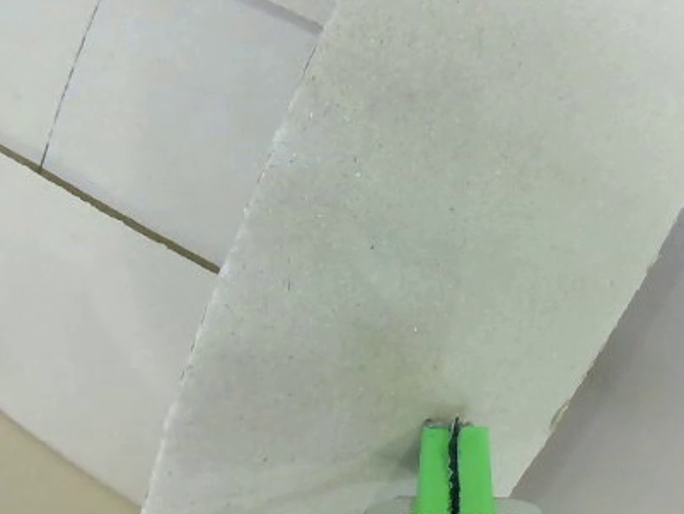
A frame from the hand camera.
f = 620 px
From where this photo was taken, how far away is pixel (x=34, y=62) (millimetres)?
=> 231 mm
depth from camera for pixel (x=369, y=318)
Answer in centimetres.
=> 12.8 cm
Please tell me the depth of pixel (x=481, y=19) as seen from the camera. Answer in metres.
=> 0.116 m
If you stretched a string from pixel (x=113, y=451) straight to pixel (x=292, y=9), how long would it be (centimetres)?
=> 19.8 cm
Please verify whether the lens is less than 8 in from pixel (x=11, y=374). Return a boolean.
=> false
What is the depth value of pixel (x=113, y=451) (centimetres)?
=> 25.6 cm
